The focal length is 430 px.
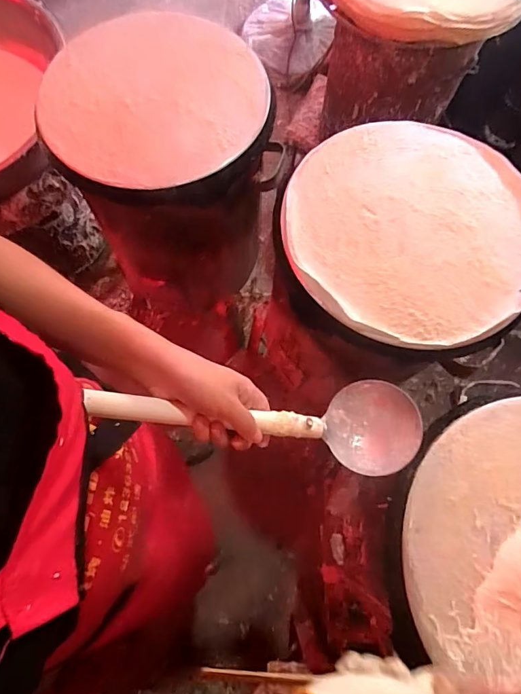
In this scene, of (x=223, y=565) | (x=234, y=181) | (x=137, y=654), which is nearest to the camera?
(x=234, y=181)

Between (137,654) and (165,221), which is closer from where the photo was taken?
(165,221)

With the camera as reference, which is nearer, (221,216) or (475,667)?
(475,667)

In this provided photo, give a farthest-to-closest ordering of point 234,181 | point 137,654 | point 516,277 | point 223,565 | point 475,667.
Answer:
point 223,565 > point 137,654 > point 234,181 > point 516,277 > point 475,667

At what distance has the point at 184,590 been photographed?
0.763m

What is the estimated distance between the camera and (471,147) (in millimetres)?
681

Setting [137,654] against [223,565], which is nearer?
[137,654]

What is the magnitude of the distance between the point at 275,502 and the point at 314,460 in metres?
0.226

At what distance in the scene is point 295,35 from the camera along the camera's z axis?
1711 millimetres

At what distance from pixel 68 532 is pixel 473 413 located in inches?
18.46

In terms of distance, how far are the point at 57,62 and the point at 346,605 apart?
4.189 ft

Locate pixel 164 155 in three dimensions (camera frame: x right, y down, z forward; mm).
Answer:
(-147, -295, 649)

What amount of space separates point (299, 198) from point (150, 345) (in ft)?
1.293

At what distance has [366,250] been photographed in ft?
2.019

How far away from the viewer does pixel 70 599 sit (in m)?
0.269

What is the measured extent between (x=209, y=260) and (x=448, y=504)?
604 millimetres

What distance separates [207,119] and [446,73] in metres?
0.477

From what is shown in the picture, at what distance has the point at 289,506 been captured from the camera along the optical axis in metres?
1.355

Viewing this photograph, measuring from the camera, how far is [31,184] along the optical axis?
3.066ft

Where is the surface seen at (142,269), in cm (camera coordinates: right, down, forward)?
(-26.2, -17.4, 94.9)

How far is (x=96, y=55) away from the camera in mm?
700

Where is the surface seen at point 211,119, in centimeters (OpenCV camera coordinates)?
(-7.9, -36.6, 67.7)

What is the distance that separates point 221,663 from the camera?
3.740 feet
